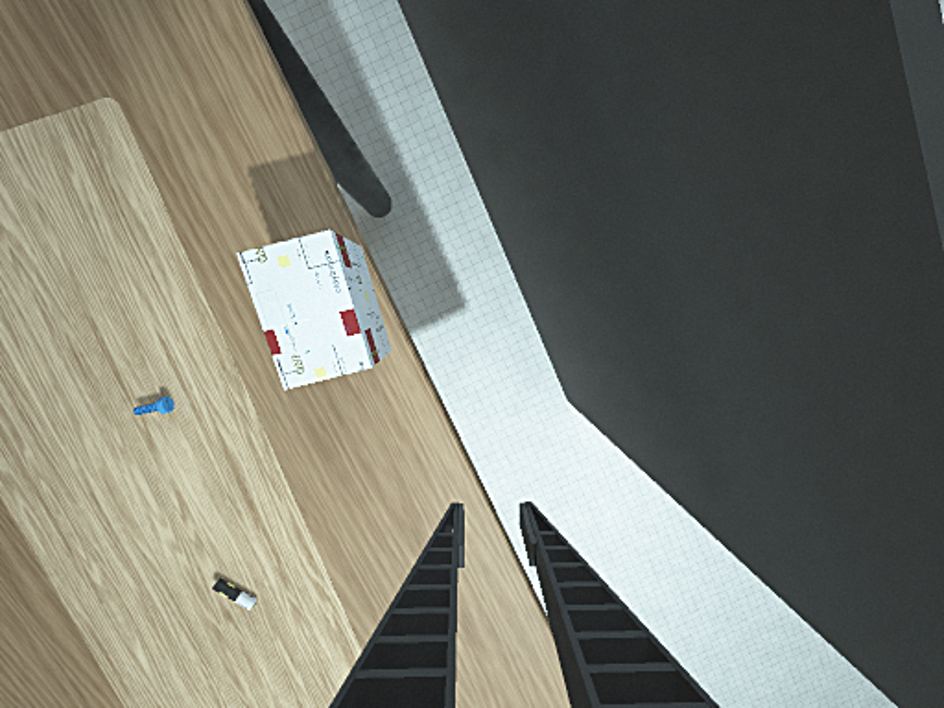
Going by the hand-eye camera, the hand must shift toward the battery down.
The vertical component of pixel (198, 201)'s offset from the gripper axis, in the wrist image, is 16 cm up.
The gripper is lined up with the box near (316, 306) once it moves 11 cm left and 7 cm up.
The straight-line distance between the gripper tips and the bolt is 35 cm.
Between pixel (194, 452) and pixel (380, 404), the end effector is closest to pixel (380, 404).
